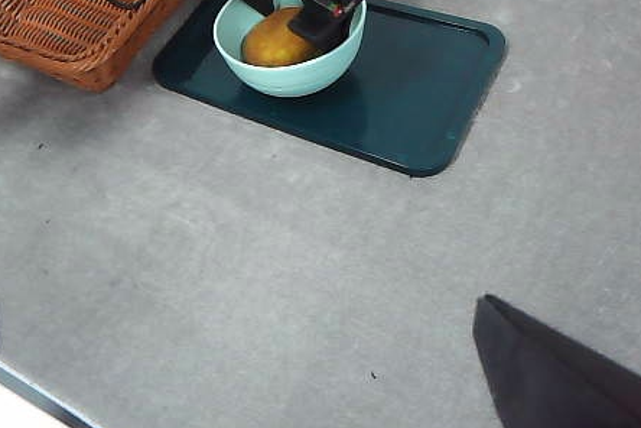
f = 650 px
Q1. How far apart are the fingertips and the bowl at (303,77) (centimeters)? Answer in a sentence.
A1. The distance from the fingertips to the bowl at (303,77) is 37.5 centimeters.

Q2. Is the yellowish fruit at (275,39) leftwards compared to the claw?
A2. No

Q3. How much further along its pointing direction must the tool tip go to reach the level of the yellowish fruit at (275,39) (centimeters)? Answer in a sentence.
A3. In the gripper's forward direction, the gap from the tips to the yellowish fruit at (275,39) measures 40.6 centimeters.

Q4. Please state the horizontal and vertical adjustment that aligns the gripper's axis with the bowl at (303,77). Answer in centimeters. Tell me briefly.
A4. Move 5.1 centimeters to the right and 4.4 centimeters down.

